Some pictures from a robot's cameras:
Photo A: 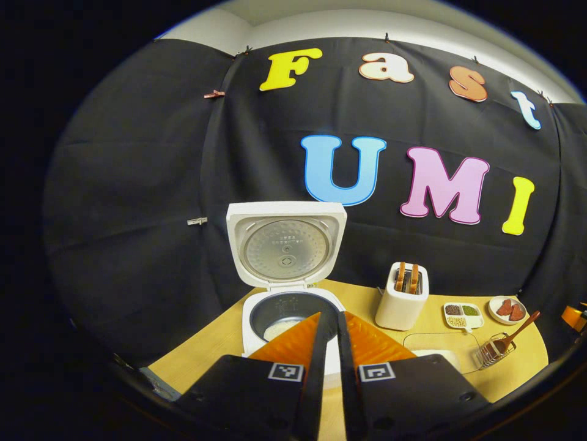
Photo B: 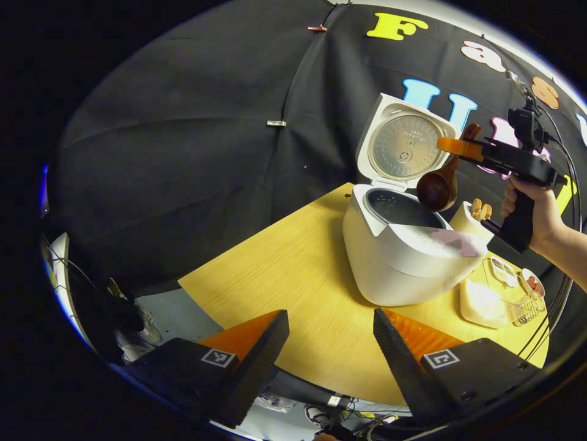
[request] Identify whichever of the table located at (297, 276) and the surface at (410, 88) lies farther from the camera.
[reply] surface at (410, 88)
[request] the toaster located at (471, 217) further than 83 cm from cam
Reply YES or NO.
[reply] NO
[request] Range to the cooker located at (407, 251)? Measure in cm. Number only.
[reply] 21.8
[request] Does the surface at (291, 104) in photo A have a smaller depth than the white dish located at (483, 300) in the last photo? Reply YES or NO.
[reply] NO
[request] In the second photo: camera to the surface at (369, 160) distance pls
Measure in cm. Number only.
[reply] 41.5
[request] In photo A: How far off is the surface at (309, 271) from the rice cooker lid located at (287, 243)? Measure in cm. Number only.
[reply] 10.7
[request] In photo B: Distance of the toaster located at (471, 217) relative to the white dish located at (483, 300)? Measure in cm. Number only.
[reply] 28.3
